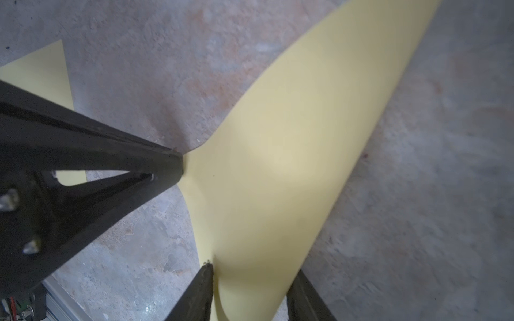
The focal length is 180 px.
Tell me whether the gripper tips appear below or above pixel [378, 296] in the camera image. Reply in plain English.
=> The gripper tips appear above pixel [378, 296] in the camera image.
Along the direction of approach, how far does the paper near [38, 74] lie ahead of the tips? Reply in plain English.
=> Still 11.8 centimeters.
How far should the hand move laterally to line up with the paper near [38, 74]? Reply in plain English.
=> Probably 19.2 centimeters left.
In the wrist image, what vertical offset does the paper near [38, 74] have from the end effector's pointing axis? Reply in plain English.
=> 8.8 centimeters up in the wrist view.
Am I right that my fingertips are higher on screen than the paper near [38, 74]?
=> No.
